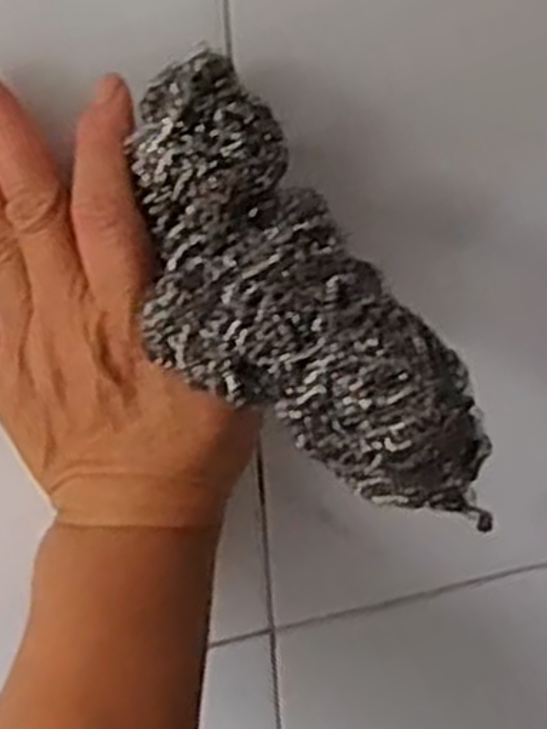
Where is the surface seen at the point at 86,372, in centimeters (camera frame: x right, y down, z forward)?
(-5.7, 0.2, 33.1)

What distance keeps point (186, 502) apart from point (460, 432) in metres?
0.098

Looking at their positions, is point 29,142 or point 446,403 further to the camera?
point 29,142

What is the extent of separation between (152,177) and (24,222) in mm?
45

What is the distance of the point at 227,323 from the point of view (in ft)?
0.963

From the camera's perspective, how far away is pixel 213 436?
0.341 metres

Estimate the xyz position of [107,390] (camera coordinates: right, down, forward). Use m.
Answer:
(-0.050, 0.007, 0.331)

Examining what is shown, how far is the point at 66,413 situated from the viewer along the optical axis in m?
0.343

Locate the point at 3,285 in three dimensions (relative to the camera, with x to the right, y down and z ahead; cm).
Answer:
(-8.3, -2.5, 33.7)

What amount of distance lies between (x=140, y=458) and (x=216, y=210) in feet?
0.271

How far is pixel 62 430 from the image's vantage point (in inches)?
13.71

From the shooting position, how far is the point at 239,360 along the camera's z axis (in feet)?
0.967

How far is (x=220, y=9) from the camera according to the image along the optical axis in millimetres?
345

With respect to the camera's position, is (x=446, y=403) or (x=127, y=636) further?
(x=127, y=636)

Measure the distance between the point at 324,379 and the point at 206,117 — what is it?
85 millimetres

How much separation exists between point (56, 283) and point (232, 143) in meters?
0.071

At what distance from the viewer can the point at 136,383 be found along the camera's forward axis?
0.332 m

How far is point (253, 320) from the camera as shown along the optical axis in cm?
29.2

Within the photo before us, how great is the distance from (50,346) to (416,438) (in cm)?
12.1

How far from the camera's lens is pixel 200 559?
0.350 meters
